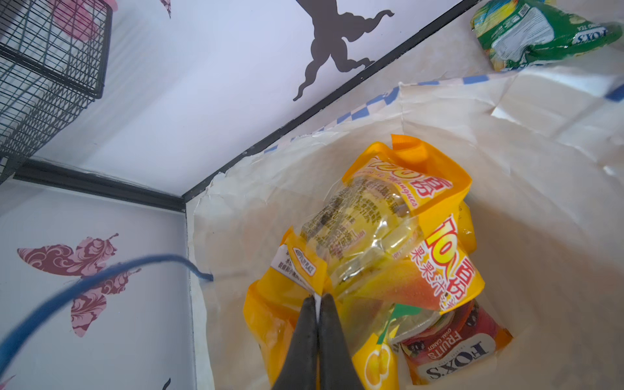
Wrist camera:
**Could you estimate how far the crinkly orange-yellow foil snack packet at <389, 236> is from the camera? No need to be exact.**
0.11 metres

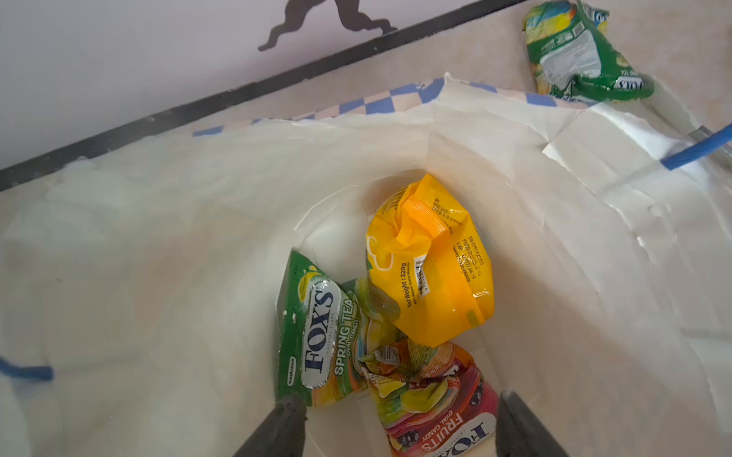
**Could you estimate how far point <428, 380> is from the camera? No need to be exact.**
0.30 metres

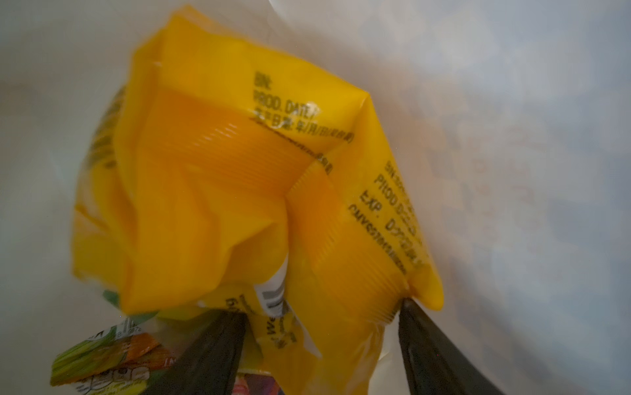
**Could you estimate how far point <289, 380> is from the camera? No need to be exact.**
0.09 metres

